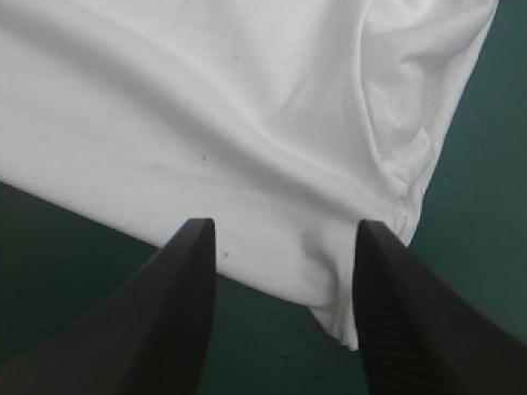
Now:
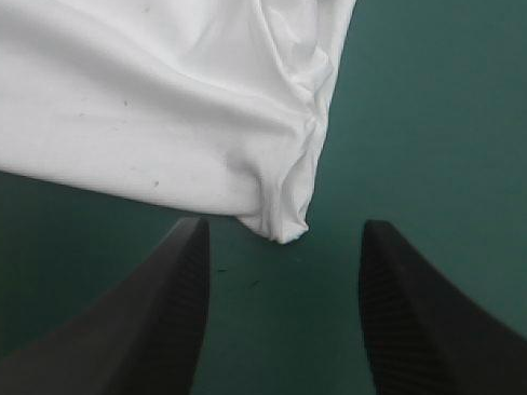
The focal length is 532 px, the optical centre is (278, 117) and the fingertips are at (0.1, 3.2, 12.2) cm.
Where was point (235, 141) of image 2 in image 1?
[315, 223]
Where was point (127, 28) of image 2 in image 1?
[213, 77]
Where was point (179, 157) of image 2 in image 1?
[253, 229]
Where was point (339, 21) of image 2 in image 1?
[449, 96]
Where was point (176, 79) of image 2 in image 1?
[258, 145]
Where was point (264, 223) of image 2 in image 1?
[337, 325]
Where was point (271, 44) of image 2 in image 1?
[367, 125]
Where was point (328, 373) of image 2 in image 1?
out of view
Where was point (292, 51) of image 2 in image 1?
[390, 135]
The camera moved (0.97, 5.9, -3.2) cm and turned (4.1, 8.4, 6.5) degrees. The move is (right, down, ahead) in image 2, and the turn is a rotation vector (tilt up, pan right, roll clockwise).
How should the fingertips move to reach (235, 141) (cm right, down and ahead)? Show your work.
Same point in image 1: (315, 223)
Lens distortion: small
Corrected for the turn = (315, 223) rotated by (-4.1, -8.4, -6.5) degrees = (251, 263)
Parallax in y = 263 - 141 = 122 px
Pixels from centre = 263 - 117 = 146 px
Depth = (focal length * move down - pixels from centre * move ahead) / parallax = (532 * 5.9 - 146 * (-3.2)) / 122 = (3138.8 - (-467.2)) / 122 = 3606 / 122 = 29.6 cm
Right of the camera = (x - centre x) * depth / focal length = (235 - 278) * 29.6 / 532 = -2.4 cm
Down from the camera = (y - centre y) * depth / focal length = (141 - 117) * 29.6 / 532 = 1.3 cm
From the fingertips = (right, down, depth) - fingertips = (-2.4, 1.3, 29.6) - (0.1, 3.2, 12.2) = (-2.5, -1.9, 17.4) cm
If I closed now, would that point be between the fingertips? no
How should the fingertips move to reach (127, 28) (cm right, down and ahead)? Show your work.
Same point in image 1: (213, 77)
Lens distortion: small
Corrected for the turn = (213, 77) rotated by (-4.1, -8.4, -6.5) degrees = (130, 127)
Parallax in y = 127 - 28 = 99 px
Pixels from centre = 127 - 117 = 10 px
Depth = (focal length * move down - pixels from centre * move ahead) / parallax = (532 * 5.9 - 10 * (-3.2)) / 99 = (3138.8 - (-32)) / 99 = 3170.8 / 99 = 32.0 cm
Right of the camera = (x - centre x) * depth / focal length = (127 - 278) * 32.0 / 532 = -9.1 cm
Down from the camera = (y - centre y) * depth / focal length = (28 - 117) * 32.0 / 532 = -5.4 cm
From the fingertips = (right, down, depth) - fingertips = (-9.1, -5.4, 32.0) - (0.1, 3.2, 12.2) = (-9.2, -8.6, 19.8) cm
If I closed now, would that point be between the fingertips? no
